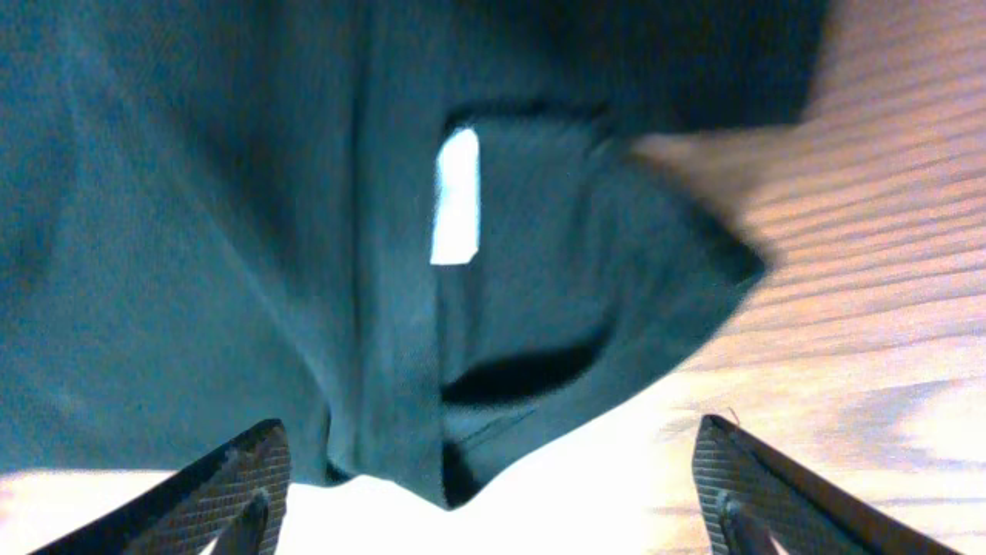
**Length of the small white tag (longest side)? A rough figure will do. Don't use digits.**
Four centimetres.

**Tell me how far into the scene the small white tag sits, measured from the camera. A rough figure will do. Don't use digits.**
Thirteen centimetres.

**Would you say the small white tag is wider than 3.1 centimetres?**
No.

